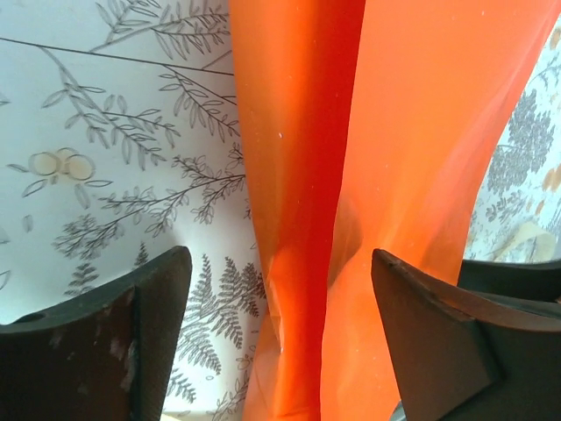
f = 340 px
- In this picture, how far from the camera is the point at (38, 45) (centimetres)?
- Seen from the camera, the point at (38, 45) lies at a depth of 10.6 cm.
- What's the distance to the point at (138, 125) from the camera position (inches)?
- The point at (138, 125) sits 5.1 in from the camera.
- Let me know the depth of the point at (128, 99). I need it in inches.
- Relative to the camera, the point at (128, 99) sits at a depth of 4.9 in.
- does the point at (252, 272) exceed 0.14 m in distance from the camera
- yes
